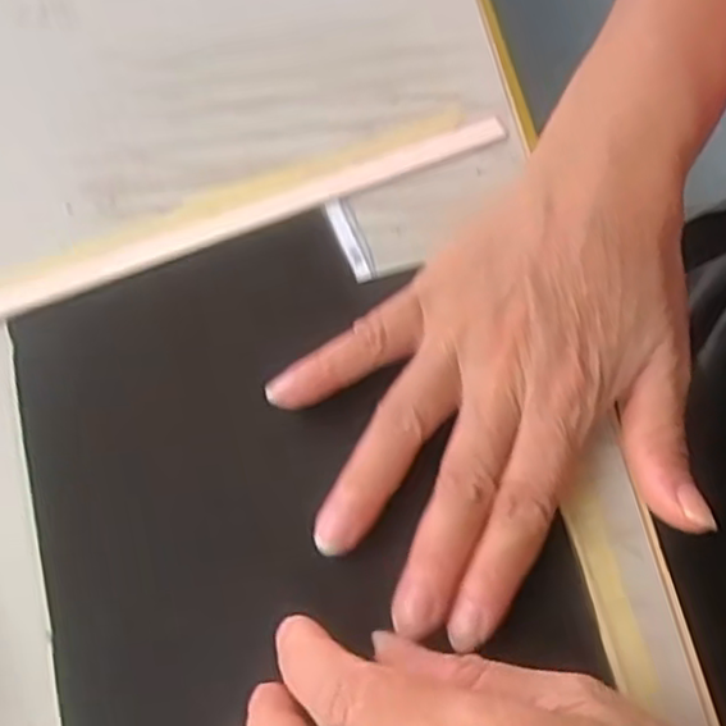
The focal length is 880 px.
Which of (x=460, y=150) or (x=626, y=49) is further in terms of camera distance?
(x=460, y=150)

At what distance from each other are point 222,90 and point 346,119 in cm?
5.3

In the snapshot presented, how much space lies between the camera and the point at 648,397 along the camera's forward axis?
293 millimetres

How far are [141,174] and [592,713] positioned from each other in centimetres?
26.9

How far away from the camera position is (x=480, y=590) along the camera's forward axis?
0.276 metres

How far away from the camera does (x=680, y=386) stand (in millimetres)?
294

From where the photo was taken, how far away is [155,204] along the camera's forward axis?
1.199 ft

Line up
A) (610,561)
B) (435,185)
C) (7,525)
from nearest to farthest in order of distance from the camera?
(610,561) < (7,525) < (435,185)

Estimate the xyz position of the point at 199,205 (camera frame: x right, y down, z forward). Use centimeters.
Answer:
(-6.3, -6.2, 36.2)

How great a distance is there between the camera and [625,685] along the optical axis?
27.3 cm

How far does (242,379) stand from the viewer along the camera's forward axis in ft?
1.156

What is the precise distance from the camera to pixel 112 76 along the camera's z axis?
0.384m

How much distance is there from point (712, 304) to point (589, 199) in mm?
171

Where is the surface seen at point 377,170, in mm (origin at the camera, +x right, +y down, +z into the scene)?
(7, -76, 358)

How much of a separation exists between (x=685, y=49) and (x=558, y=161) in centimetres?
5.9

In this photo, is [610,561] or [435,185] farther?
[435,185]

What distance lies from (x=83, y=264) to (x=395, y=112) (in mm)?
138

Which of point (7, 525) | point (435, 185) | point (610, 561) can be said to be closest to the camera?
point (610, 561)

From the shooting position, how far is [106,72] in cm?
38.5

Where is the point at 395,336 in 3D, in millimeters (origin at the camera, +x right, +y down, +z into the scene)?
(12, -9, 313)

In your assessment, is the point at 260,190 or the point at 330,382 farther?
the point at 260,190

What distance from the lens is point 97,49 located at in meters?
0.394

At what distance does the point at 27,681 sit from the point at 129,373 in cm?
11.4
